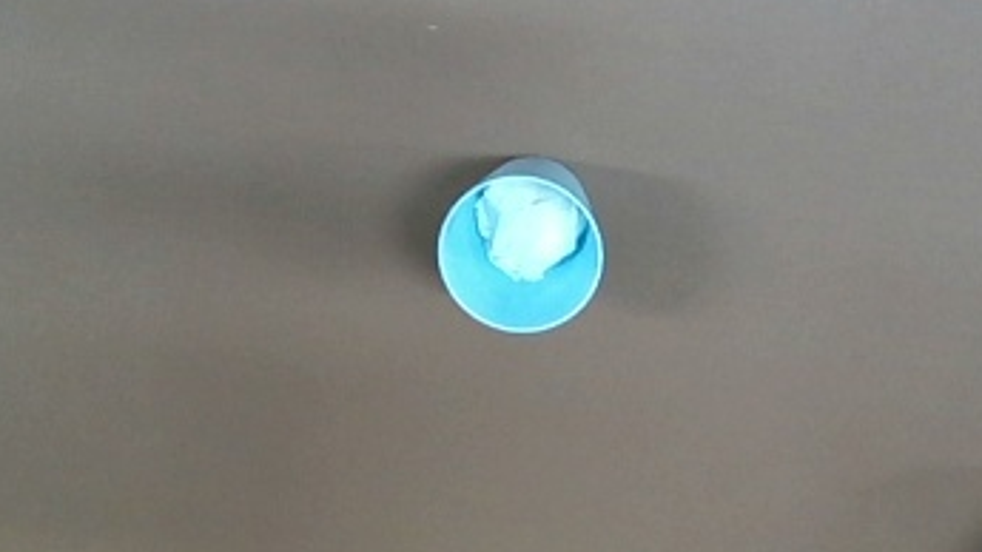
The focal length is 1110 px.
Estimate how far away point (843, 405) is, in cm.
61.0
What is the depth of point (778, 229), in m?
0.584
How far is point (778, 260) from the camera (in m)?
0.588
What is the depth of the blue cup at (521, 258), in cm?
54.5
